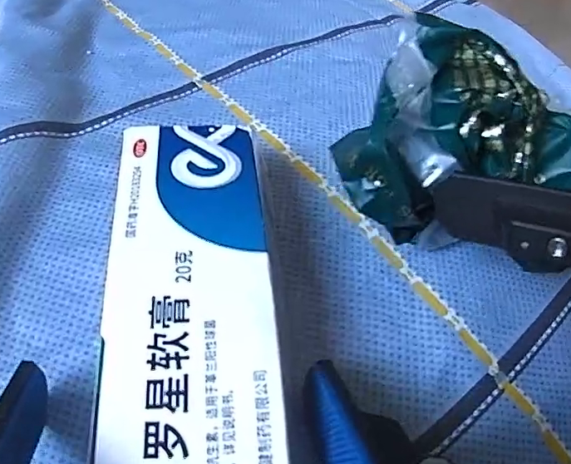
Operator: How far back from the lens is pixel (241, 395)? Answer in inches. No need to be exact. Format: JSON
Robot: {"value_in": 4}
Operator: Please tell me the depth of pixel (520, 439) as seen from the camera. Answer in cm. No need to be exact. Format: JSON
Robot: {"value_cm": 13}
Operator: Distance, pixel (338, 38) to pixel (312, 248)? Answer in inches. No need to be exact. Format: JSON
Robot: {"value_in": 6}
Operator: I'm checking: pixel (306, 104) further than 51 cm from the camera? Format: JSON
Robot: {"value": false}
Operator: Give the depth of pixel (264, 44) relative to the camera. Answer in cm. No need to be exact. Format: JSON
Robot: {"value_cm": 24}
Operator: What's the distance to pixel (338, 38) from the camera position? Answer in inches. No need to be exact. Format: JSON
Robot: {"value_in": 10}
